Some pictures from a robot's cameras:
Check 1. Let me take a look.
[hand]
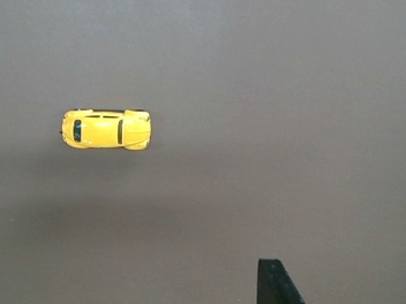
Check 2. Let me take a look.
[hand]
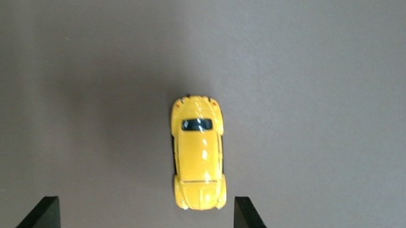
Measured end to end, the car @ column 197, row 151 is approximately ten centimetres.
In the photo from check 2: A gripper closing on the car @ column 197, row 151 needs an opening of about four centimetres.
